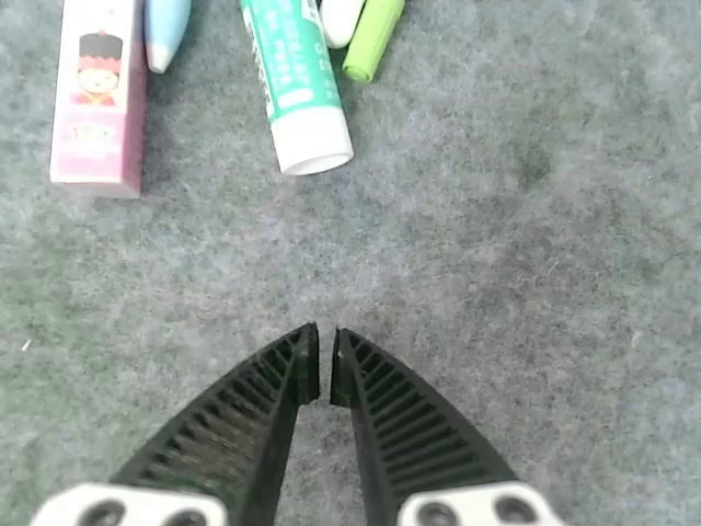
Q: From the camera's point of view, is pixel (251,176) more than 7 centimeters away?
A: yes
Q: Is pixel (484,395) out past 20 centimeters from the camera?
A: no
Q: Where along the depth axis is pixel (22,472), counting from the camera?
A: 14.4 centimeters
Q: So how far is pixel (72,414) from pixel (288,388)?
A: 7.9 centimeters
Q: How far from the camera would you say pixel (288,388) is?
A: 11.2 centimeters
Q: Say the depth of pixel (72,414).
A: 14.7 centimeters
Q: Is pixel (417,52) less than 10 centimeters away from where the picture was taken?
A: no
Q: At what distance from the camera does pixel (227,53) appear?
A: 16.0 centimeters
